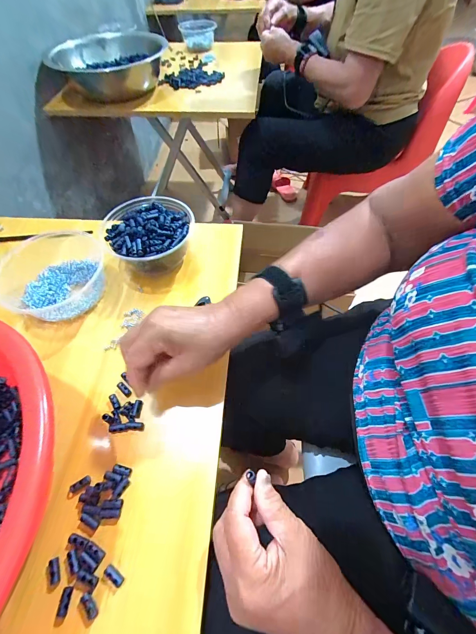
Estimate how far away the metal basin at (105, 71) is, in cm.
77.7
